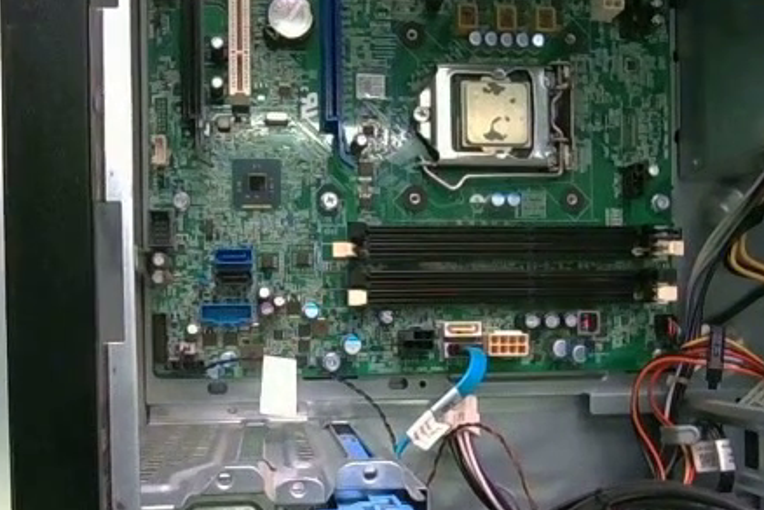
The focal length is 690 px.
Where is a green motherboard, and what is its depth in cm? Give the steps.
Position in the image: (409, 156)
Endpoints: (149, 143), (673, 138)
Size in the image = sqrt((673 - 149)^2 + (143 - 138)^2) = 524 px
Real size: about 24.4 cm
Distance = focal length * real size / size in the image = 690 * 24.4 / 524 = 32.1 cm
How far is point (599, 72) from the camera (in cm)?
32.3
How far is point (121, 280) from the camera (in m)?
0.16
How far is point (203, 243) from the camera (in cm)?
30.7
